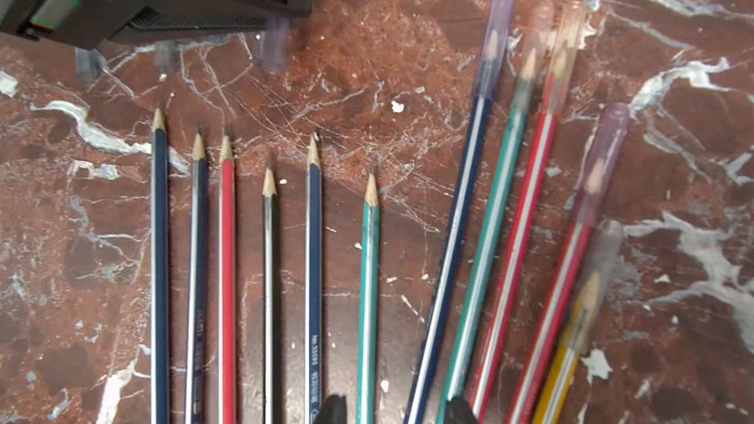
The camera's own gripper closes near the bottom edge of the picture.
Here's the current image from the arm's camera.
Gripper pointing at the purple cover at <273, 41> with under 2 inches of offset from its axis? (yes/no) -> no
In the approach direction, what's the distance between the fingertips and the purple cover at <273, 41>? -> 6 inches
